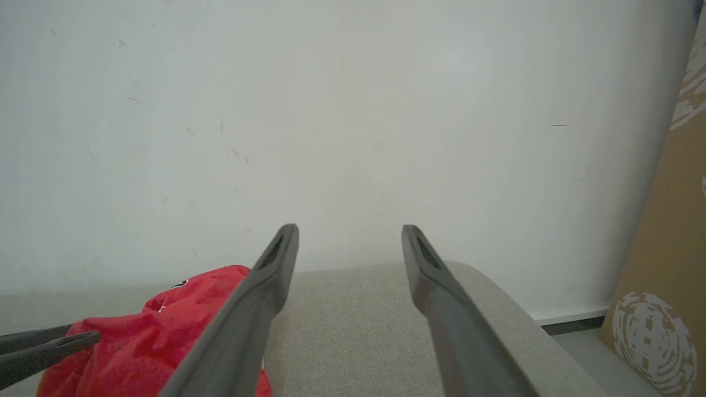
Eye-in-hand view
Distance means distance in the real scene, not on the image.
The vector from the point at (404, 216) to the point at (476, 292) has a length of 22.2 centimeters.
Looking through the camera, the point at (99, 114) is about 49.7 centimeters away.
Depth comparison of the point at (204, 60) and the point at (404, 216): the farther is the point at (404, 216).
